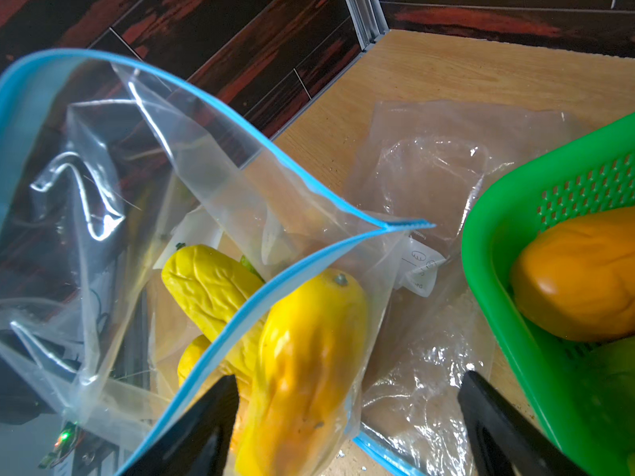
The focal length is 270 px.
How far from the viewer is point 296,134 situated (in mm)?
543

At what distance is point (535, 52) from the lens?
33.3cm

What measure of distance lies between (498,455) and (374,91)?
0.518 m

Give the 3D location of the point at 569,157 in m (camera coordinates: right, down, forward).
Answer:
(0.163, -0.049, 0.157)

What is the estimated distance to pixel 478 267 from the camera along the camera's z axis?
0.529 ft

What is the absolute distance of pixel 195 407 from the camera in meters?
0.084

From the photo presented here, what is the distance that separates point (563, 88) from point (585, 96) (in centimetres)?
2.7

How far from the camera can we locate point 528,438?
5.9 centimetres

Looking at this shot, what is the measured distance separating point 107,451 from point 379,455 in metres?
0.364

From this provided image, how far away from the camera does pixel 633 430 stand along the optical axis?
0.128 m

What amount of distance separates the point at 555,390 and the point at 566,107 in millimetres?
308

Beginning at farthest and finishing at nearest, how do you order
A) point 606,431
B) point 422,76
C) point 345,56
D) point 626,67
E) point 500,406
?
point 345,56
point 422,76
point 626,67
point 606,431
point 500,406

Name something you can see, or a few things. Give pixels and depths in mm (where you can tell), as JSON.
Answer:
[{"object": "green basket", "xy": [493, 246], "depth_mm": 169}, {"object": "top yellow mango", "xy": [306, 361]}]

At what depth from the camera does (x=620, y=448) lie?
0.133 meters

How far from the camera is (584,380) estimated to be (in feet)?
0.489

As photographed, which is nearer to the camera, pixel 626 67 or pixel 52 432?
pixel 626 67

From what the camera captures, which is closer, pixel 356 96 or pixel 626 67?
pixel 626 67

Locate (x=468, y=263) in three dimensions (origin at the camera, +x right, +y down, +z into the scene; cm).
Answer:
(10.0, 1.6, 16.6)
